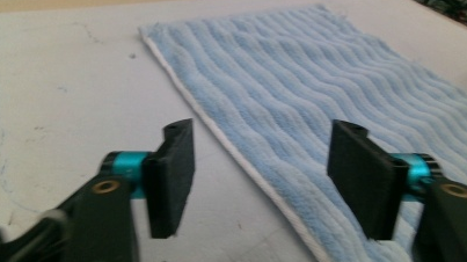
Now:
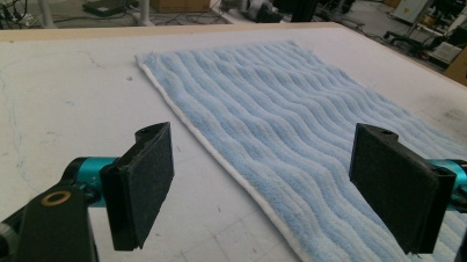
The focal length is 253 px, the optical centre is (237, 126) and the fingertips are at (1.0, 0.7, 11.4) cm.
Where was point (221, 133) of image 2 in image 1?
[241, 125]
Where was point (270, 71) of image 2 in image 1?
[297, 43]
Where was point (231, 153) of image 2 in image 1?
[253, 151]
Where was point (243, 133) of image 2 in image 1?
[267, 125]
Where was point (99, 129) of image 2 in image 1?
[96, 121]
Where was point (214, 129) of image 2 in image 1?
[233, 119]
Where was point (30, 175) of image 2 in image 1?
[12, 185]
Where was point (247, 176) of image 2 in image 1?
[273, 183]
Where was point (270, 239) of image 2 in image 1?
out of view
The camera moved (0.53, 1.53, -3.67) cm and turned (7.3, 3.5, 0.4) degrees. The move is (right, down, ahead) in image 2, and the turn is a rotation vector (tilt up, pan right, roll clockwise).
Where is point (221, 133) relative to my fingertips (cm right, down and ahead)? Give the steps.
In image 1: (241, 125)
Lens distortion: small
Without the rotation = (241, 125) rotated by (-7.3, -3.5, -0.4) degrees = (226, 157)
Parallax in y = 157 - 133 = 24 px
Pixels from centre = 157 - 126 = 31 px
Depth = (focal length · move down - pixels from centre · move ahead) / parallax = (253 · 1.53 - 31 · (-3.67)) / 24 = (387.09 - (-113.77)) / 24 = 500.86 / 24 = 20.9 cm
Right of the camera = (x - centre x) · depth / focal length = (221 - 237) · 20.9 / 253 = -1.3 cm
Down from the camera = (y - centre y) · depth / focal length = (133 - 126) · 20.9 / 253 = 0.6 cm
From the fingertips = (right, down, depth) - fingertips = (-1.3, 0.6, 20.9) - (1.0, 0.7, 11.4) = (-2.3, -0.1, 9.5) cm
Would closing now pinch that exact spot? no
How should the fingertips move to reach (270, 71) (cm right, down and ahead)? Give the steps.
In image 1: (297, 43)
Lens distortion: small
Without the rotation = (297, 43) rotated by (-7.3, -3.5, -0.4) degrees = (279, 78)
Parallax in x = 279 - 270 = 9 px, too small to triangulate
Depth ≈ 32.2 cm
Right of the camera = (x - centre x) · depth / focal length = (270 - 237) · 32.2 / 253 = 4.2 cm
Down from the camera = (y - centre y) · depth / focal length = (71 - 126) · 32.2 / 253 = -7.0 cm
From the fingertips = (right, down, depth) - fingertips = (4.2, -7.0, 32.2) - (1.0, 0.7, 11.4) = (3.2, -7.7, 20.8) cm
Would closing now pinch that exact spot? no
